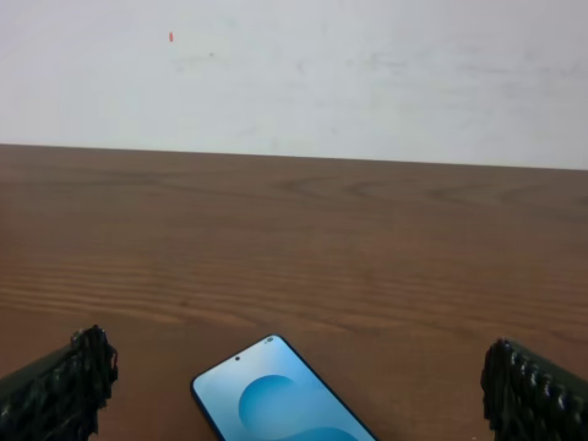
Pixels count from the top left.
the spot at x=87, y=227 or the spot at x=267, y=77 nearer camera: The spot at x=87, y=227
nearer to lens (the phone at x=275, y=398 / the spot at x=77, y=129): The phone at x=275, y=398
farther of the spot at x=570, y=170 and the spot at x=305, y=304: The spot at x=570, y=170
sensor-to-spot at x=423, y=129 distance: 0.583 m
